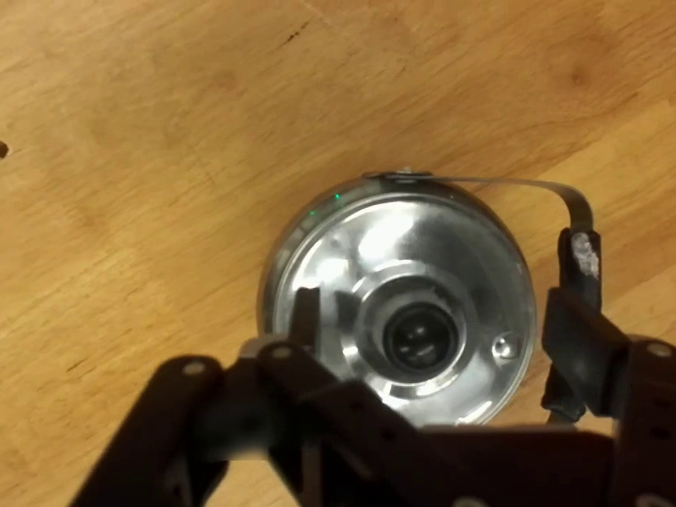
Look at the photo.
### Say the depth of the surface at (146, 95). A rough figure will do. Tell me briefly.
Roughly 25 centimeters.

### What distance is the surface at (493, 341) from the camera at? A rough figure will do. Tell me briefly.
Somewhere near 18 centimeters.

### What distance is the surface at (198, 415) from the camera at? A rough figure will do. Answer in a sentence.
That's 10 centimeters.

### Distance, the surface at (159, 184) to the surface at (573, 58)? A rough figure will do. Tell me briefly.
Roughly 21 centimeters.

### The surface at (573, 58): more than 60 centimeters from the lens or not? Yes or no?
no

